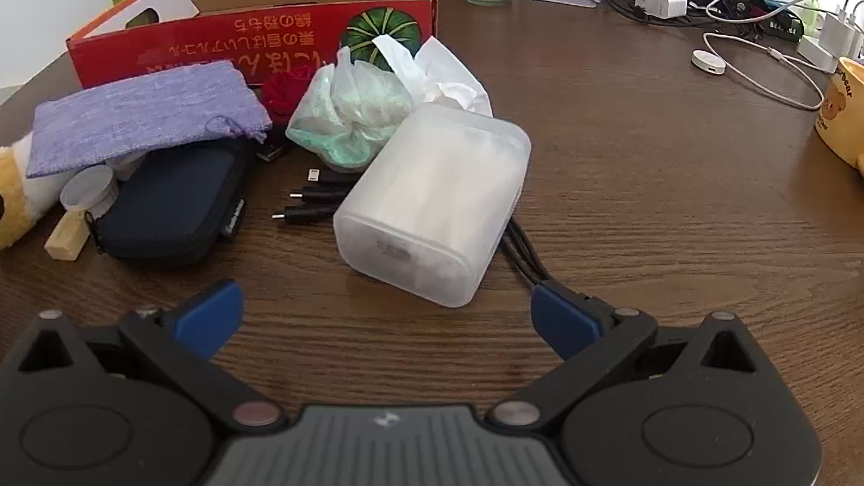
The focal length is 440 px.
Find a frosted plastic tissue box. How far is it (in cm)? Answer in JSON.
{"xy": [435, 202], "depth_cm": 17.5}
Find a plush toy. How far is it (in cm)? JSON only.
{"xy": [12, 217], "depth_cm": 20.0}
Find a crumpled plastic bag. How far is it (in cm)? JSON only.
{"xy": [353, 111], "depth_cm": 21.4}
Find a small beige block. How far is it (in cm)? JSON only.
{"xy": [66, 240], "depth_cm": 20.1}
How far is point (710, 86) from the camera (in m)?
0.34
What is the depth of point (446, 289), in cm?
17.3
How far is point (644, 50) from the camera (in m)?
0.40
